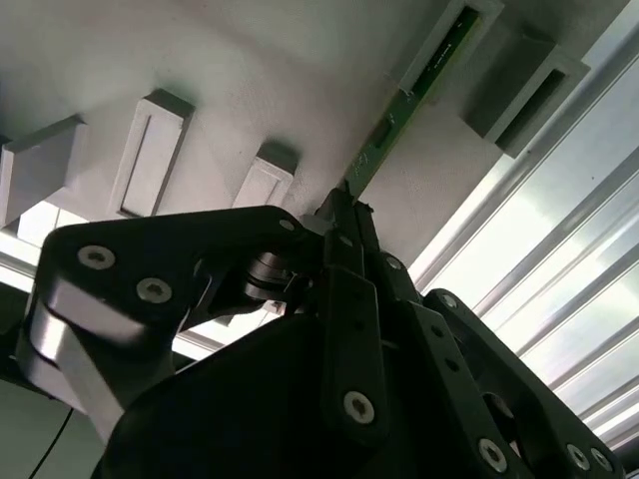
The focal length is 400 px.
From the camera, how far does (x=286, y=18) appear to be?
0.462 ft

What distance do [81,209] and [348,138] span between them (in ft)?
0.42

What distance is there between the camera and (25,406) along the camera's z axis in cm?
137.3

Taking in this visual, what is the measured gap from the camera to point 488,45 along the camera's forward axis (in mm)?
143

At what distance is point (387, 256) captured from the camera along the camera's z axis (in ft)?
0.44

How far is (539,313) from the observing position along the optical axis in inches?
8.56

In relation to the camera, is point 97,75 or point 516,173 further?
point 516,173

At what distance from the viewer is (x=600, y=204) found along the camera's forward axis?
182 millimetres

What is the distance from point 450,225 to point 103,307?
16.0 centimetres

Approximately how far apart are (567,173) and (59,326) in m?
0.20

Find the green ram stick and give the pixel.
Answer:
(415, 95)

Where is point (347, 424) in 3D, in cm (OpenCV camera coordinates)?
(0.5, 2.9, 6.1)

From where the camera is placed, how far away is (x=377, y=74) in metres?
0.15

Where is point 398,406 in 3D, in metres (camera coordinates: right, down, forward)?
(0.016, 0.034, 0.080)

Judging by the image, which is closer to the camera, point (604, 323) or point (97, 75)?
point (97, 75)

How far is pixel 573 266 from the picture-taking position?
20.0 centimetres

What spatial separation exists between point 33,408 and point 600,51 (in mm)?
1788
